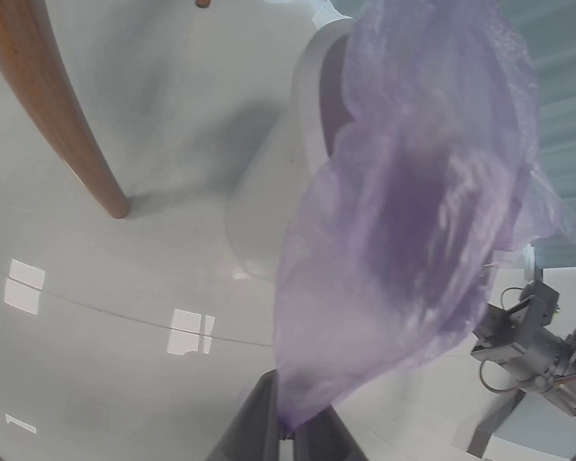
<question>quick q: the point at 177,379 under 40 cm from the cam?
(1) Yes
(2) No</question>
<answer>(1)</answer>
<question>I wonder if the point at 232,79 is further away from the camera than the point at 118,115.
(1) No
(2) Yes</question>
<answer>(2)</answer>
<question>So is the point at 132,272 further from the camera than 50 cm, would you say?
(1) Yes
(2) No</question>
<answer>(2)</answer>
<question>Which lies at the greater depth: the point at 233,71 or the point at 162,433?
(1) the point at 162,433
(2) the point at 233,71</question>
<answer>(2)</answer>
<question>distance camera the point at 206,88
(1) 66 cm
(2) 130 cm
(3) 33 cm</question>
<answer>(3)</answer>
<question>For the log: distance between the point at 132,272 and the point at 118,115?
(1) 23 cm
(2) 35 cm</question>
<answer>(1)</answer>
